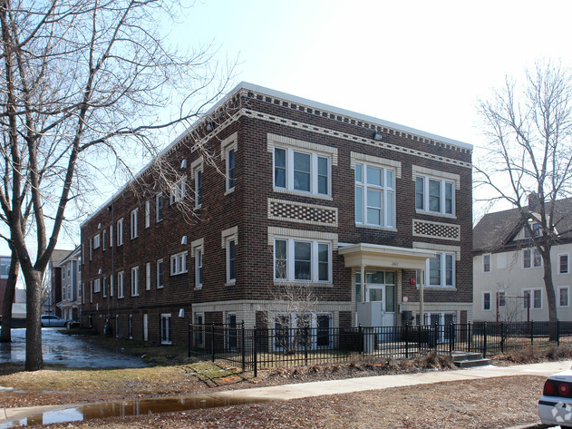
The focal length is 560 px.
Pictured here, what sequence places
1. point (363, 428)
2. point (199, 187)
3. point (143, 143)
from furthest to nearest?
point (199, 187)
point (143, 143)
point (363, 428)

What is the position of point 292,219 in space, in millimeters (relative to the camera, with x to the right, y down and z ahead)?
(216, 154, 18954)

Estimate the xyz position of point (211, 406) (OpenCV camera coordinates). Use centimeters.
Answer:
(-134, 346, 1002)

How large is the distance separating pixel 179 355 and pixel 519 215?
19934 mm

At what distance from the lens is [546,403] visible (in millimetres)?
7810

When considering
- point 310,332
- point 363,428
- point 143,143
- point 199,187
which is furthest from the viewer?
point 199,187

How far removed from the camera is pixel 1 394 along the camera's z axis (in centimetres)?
1131

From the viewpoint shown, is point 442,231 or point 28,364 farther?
point 442,231

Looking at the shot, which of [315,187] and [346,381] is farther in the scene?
[315,187]

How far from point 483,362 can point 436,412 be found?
7882mm

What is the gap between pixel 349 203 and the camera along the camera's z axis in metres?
20.5

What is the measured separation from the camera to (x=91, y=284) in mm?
41433

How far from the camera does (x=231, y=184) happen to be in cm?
1915

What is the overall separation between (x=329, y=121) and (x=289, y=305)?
23.3 feet

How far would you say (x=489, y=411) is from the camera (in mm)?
9587

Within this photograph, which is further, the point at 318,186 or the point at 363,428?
the point at 318,186

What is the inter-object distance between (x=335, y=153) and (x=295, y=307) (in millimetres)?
6208

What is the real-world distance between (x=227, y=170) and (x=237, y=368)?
7666mm

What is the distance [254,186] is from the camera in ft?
59.6

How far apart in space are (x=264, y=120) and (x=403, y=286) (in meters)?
8.58

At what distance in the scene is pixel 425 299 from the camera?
73.7ft

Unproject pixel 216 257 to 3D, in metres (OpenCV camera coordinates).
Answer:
(-2.50, 1.52, 19.90)

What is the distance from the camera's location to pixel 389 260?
20072 mm
